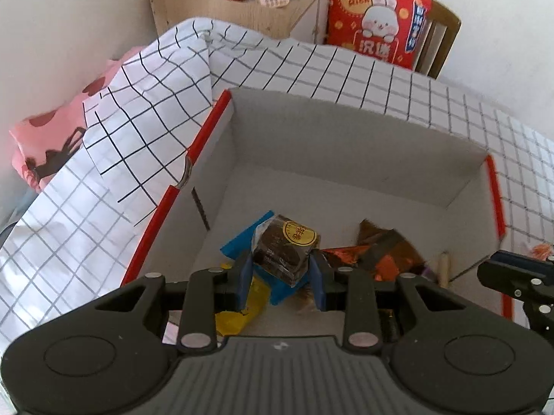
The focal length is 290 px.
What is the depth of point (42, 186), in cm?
28.4
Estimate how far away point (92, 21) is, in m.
0.39
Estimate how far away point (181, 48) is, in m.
0.42
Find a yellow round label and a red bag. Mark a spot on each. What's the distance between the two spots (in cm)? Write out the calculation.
Yellow round label: at (301, 236), depth ≈ 14.8 cm
Red bag: at (375, 21), depth ≈ 78.0 cm
Gap in the image plane ≈ 64.5 cm
Depth gap = 78.0 − 14.8 = 63.2 cm
Distance = √(gap in the image plane² + depth gap²) = √(64.5² + 63.2²) = 90.3 cm
